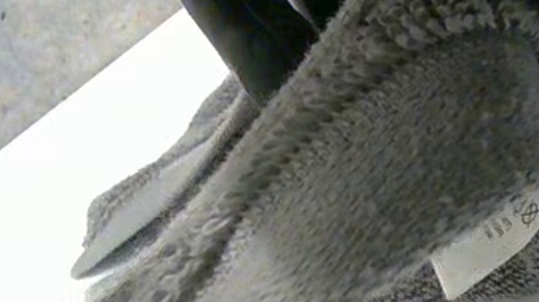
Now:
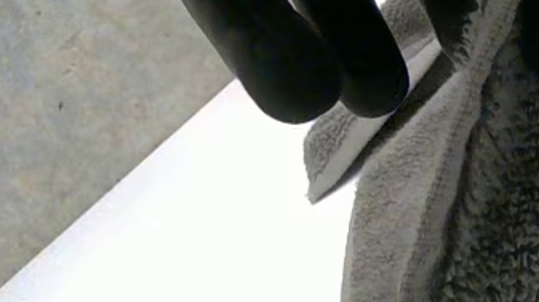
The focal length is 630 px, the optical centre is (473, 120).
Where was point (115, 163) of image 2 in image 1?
[61, 80]
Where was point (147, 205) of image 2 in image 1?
[91, 121]
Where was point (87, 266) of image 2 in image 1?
[24, 177]
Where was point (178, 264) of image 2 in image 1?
[117, 176]
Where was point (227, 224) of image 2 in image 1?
[170, 138]
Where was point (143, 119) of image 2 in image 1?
[92, 36]
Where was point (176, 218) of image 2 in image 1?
[119, 133]
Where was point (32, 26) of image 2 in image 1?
out of view
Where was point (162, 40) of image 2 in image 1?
out of view
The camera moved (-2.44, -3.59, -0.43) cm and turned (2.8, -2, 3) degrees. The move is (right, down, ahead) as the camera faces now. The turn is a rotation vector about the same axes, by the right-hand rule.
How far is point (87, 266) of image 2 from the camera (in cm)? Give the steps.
Match in image 1: (24, 177)
Lens distortion: small
Without the rotation = (24, 177) rotated by (-2.8, 2, -3) degrees = (58, 229)
Disparity in y = 229 - 266 = -37 px
Pixels from centre = 229 - 120 = 109 px
Depth = (focal length · move down - pixels from centre · move ahead) / disparity = (630 · (-3.59) - 109 · (-0.43)) / (-37) = (-2261.7 - (-46.87)) / (-37) = -2214.83 / (-37) = 59.9 cm
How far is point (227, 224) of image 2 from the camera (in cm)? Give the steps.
Match in image 1: (170, 138)
Lens distortion: small
Without the rotation = (170, 138) rotated by (-2.8, 2, -3) degrees = (198, 183)
Disparity in y = 183 - 224 = -41 px
Pixels from centre = 183 - 120 = 63 px
Depth = (focal length · move down - pixels from centre · move ahead) / disparity = (630 · (-3.59) - 63 · (-0.43)) / (-41) = (-2261.7 - (-27.09)) / (-41) = -2234.61 / (-41) = 54.5 cm
